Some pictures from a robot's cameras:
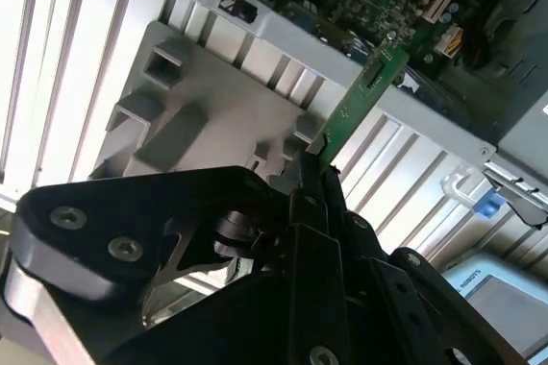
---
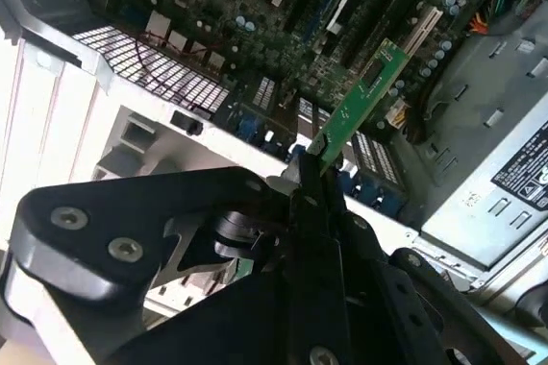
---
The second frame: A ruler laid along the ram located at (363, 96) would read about 5.3 cm.
